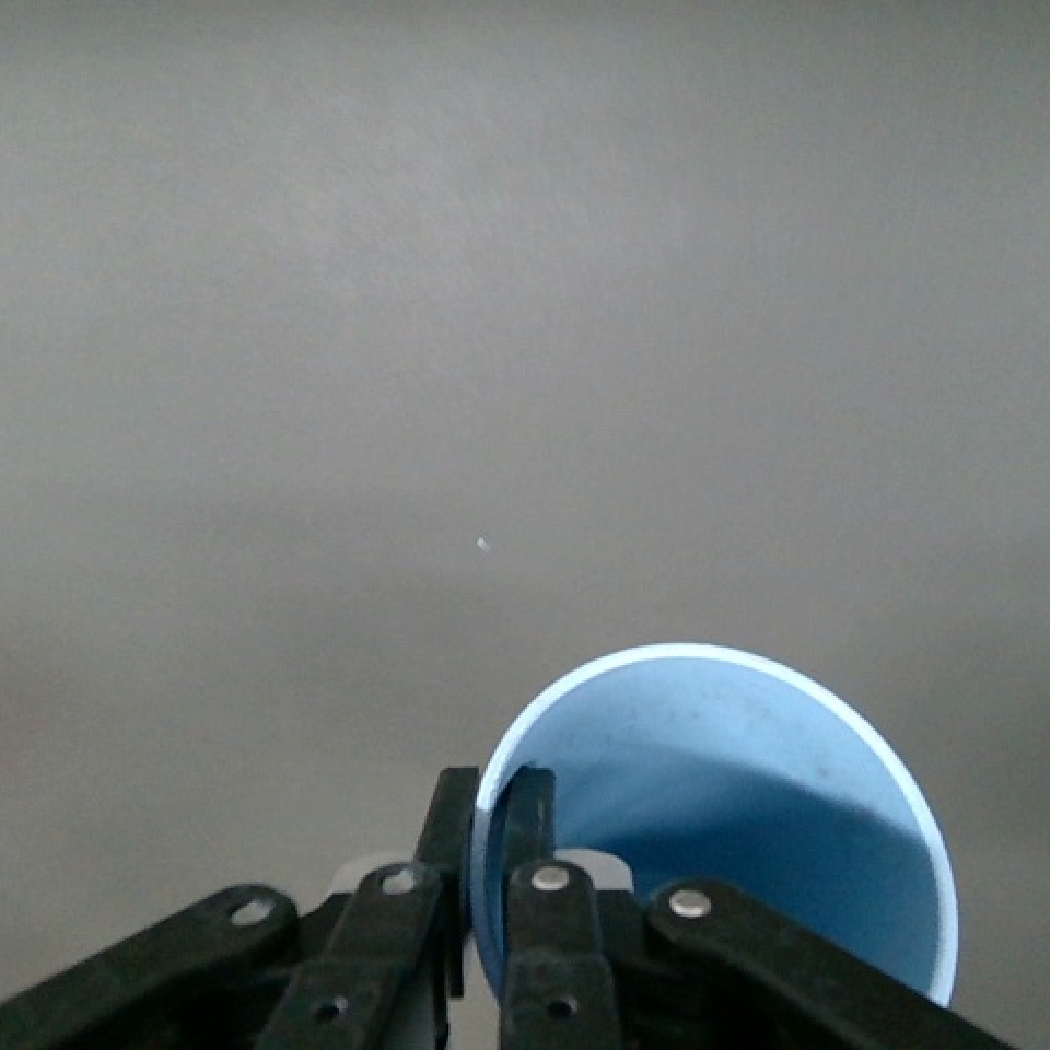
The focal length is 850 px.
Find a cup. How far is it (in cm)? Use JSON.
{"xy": [720, 821], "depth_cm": 19.4}
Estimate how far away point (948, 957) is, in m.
0.135
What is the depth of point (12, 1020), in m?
0.091
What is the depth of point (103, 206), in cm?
50.1
